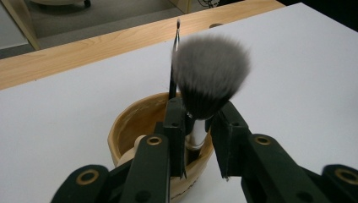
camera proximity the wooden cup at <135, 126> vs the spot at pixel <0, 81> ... the wooden cup at <135, 126>
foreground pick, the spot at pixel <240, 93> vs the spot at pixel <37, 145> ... the spot at pixel <37, 145>
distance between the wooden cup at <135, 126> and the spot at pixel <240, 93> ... 6.8 in
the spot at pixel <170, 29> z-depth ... 15.0 in
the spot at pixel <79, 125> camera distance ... 8.3 in
